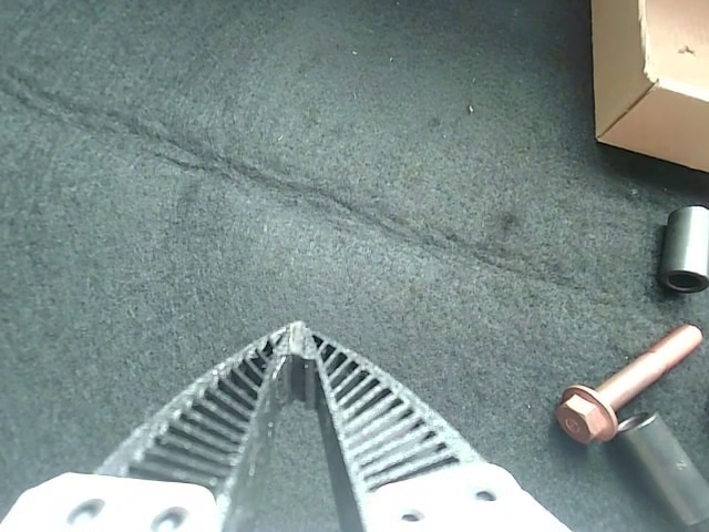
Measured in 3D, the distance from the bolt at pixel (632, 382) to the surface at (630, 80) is 0.127 m.
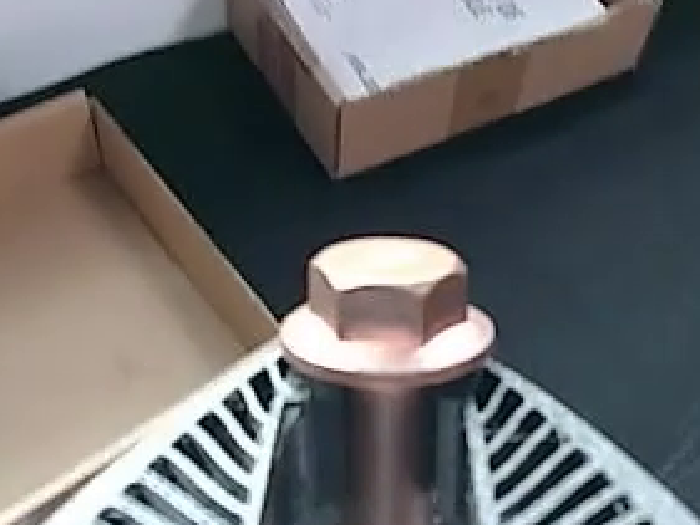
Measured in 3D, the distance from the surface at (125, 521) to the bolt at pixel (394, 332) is 0.032 m.
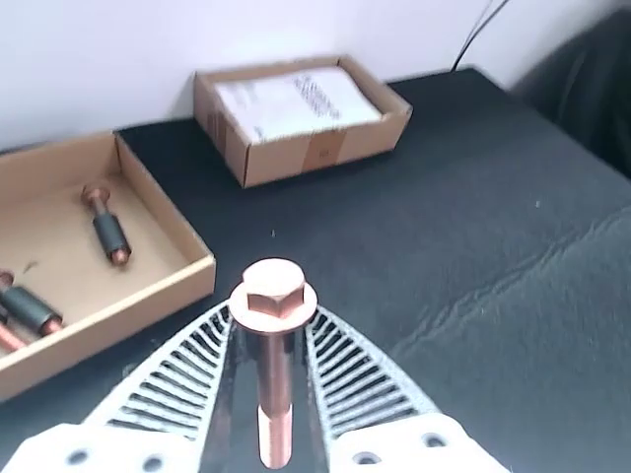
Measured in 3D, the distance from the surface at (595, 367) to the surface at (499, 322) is 0.080 m.
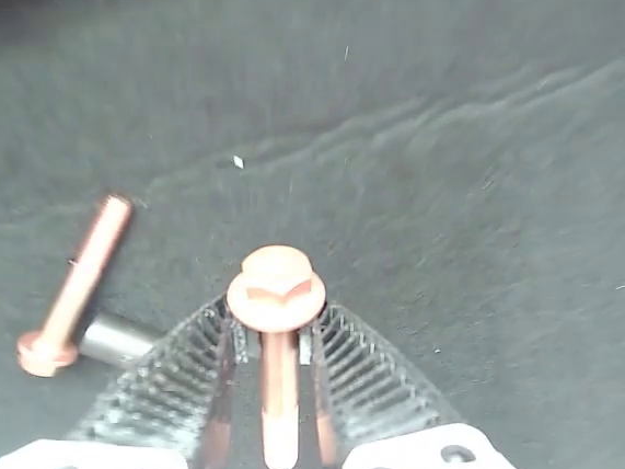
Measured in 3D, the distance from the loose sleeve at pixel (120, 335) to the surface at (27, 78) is 0.101 m.
